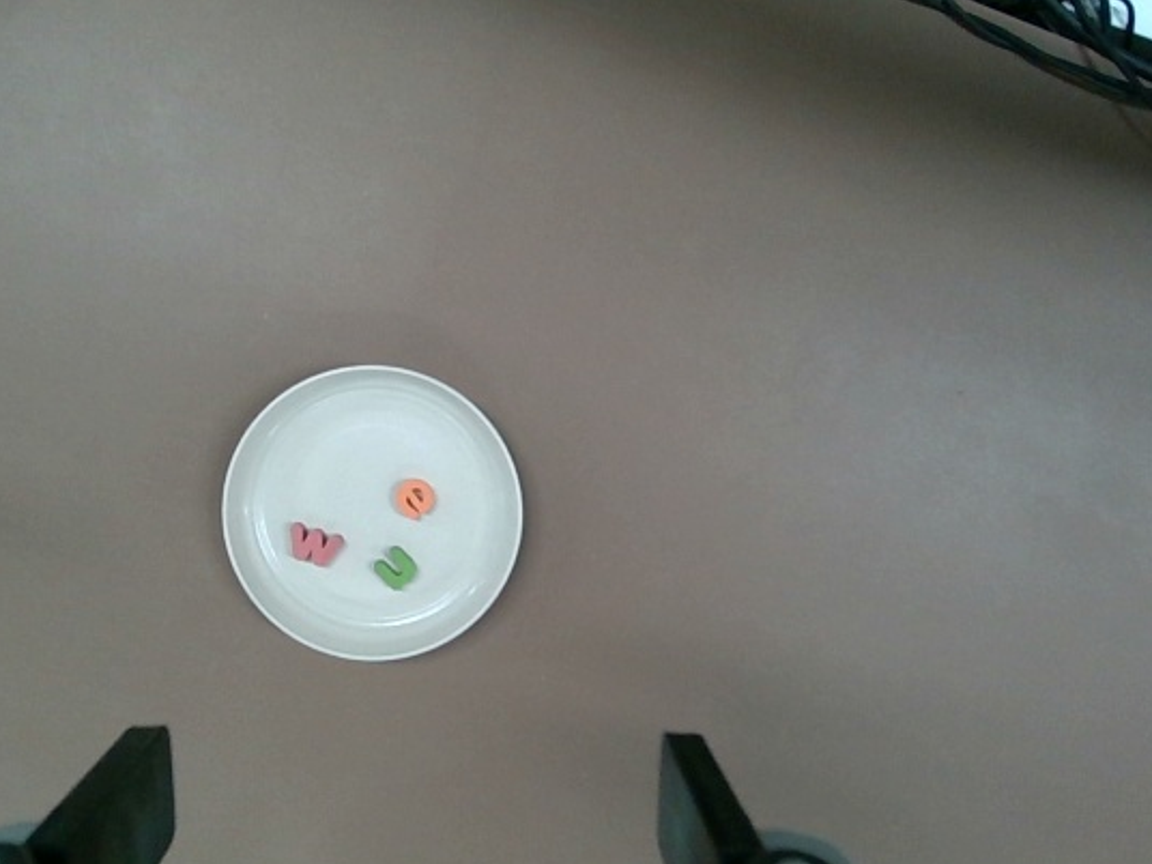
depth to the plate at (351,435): 22.3 inches
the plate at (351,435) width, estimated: 7.8 inches
